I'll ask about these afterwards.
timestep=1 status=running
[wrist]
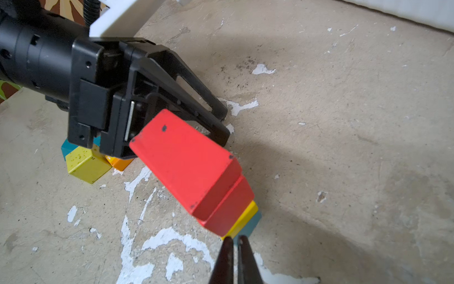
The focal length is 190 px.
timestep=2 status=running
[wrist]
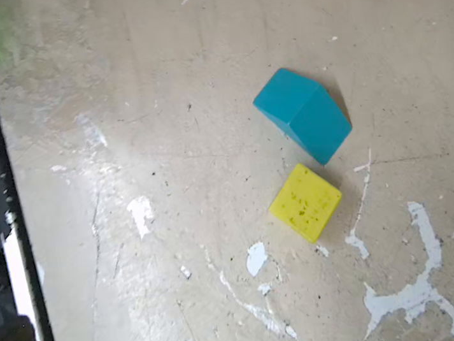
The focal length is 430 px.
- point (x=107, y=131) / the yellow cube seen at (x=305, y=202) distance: 5.3 in
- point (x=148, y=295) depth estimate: 10.7 in
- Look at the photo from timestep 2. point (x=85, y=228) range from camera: 11.0 in
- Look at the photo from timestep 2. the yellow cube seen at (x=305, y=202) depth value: 9.2 in
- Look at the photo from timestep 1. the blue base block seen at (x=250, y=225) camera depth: 5.3 in
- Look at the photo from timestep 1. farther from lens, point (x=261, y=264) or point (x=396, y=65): Point (x=396, y=65)
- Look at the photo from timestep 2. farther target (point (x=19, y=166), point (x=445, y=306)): Point (x=19, y=166)
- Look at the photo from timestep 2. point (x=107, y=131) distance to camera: 11.1 in
